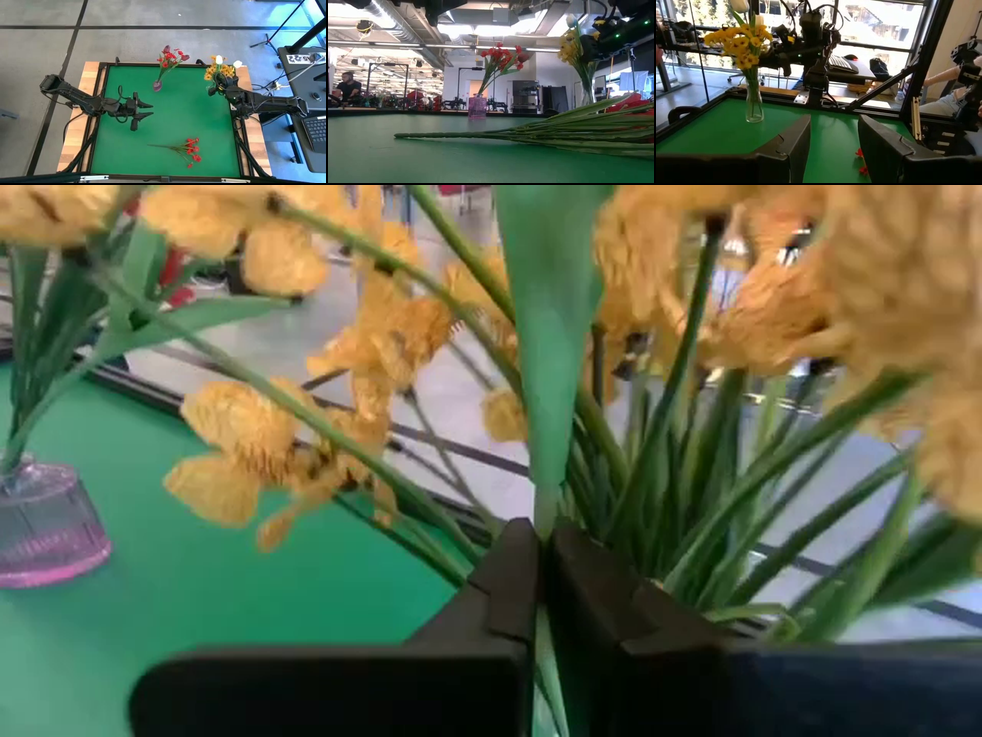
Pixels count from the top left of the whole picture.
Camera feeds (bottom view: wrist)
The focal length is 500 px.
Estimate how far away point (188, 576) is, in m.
0.340
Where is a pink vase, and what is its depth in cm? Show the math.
Pixel: (45, 526)
Opposite edges: (56, 464), (56, 583)
Apparent size = 583 − 464 = 119 px
Actual size ≈ 7.9 cm
Depth = focal length × actual size / apparent size = 500 × 7.9 / 119 = 33.2 cm
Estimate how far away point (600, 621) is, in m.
0.068
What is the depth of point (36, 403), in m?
0.274
